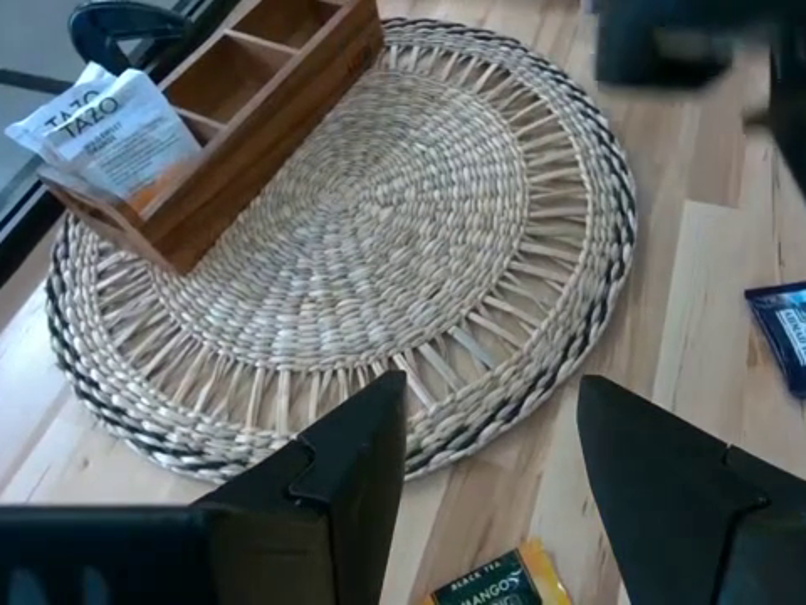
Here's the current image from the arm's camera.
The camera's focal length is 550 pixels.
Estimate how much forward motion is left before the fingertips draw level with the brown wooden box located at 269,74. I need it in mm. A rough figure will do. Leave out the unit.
315
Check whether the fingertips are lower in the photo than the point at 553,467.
no
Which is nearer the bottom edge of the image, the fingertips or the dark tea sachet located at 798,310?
the fingertips
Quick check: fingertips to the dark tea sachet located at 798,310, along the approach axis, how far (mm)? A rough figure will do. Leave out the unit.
179
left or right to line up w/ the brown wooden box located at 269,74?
left
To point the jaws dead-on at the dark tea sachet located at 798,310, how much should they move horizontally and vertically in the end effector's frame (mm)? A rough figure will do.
right by 176 / down by 46
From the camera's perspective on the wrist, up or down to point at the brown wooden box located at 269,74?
up
